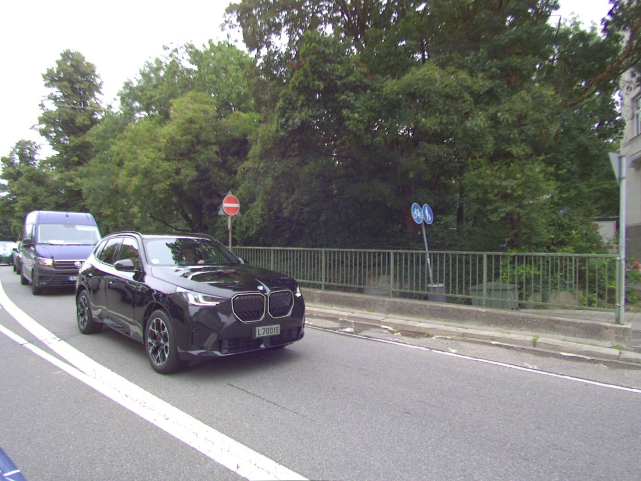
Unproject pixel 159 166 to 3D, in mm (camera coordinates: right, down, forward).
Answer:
(-7659, -3426, 18560)

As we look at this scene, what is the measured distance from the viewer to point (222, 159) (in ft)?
73.1

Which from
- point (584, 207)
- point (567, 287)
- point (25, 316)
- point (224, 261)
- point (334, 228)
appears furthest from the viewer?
point (334, 228)

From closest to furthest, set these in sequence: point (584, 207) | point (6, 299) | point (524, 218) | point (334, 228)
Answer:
point (6, 299)
point (524, 218)
point (584, 207)
point (334, 228)

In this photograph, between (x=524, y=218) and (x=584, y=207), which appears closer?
(x=524, y=218)

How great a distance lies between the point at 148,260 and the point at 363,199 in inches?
372

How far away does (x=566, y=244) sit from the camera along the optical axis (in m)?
14.5

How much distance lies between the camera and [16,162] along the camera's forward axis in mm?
55245

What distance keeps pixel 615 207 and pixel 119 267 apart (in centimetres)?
5110

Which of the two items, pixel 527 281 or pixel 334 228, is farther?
pixel 334 228

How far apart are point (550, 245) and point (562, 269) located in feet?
3.99

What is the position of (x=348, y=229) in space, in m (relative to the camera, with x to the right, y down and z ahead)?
(1.20, -0.47, 17.26)

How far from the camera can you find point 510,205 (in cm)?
1165

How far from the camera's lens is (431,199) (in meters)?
15.2

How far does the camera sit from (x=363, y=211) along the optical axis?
1888cm

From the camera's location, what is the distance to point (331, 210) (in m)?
16.7

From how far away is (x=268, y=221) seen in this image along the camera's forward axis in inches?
737

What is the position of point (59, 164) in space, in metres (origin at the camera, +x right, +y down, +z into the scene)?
(-27.62, -7.81, 40.65)

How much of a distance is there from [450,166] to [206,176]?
41.6 ft

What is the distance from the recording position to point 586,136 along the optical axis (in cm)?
1331

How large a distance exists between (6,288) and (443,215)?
51.5 ft

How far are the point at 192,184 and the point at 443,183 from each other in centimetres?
1333

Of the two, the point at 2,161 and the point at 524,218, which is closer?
the point at 524,218
